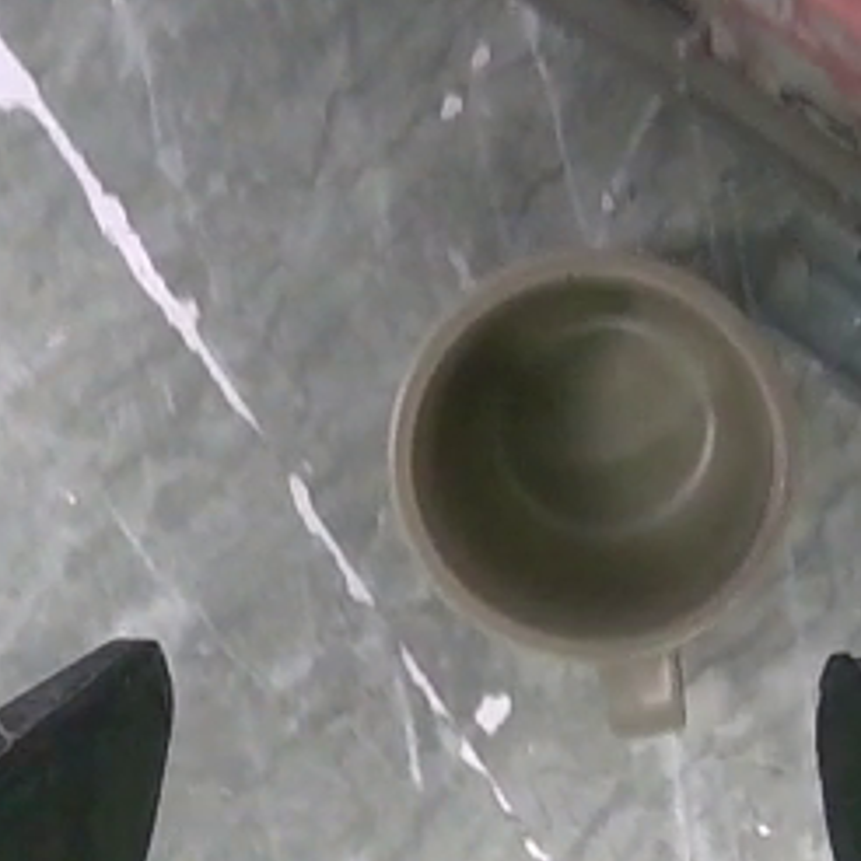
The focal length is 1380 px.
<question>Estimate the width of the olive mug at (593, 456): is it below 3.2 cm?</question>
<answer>no</answer>
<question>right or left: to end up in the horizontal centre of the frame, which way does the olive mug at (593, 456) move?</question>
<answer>left</answer>
